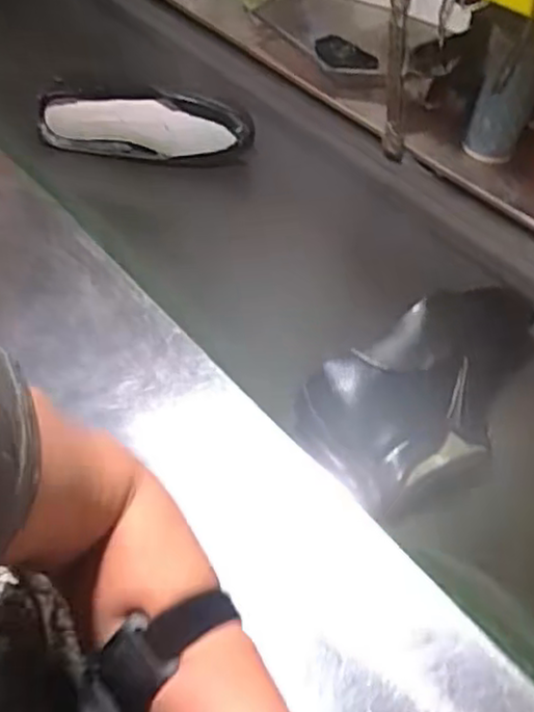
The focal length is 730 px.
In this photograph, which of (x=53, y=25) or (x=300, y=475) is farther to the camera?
(x=53, y=25)

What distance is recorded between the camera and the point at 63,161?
3.322 feet

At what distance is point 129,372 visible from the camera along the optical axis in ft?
2.31

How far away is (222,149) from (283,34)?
350 millimetres

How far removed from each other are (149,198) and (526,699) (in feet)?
2.50

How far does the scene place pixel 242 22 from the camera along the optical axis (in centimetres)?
123.3

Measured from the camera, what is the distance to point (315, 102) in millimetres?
1124

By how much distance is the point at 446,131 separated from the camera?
1.06 meters

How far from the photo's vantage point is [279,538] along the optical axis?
608 millimetres

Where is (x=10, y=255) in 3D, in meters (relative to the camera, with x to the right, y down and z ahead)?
(-0.283, -0.112, 0.795)

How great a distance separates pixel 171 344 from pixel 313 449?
0.18 m

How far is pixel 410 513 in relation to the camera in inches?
25.51

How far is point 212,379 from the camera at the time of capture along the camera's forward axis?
2.271ft

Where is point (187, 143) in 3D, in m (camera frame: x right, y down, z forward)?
(-0.109, -0.291, 0.980)

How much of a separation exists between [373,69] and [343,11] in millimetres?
201

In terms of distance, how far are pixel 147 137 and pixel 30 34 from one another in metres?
0.49

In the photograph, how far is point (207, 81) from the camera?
1.18 m

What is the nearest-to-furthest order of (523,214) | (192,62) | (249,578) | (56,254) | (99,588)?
(99,588) < (249,578) < (56,254) < (523,214) < (192,62)

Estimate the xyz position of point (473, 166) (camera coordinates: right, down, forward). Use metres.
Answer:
(0.292, -0.268, 1.021)

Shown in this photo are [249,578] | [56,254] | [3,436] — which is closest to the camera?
[3,436]

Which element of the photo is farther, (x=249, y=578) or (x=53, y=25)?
(x=53, y=25)

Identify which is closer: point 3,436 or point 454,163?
point 3,436

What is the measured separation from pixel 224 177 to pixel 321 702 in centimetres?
70.1
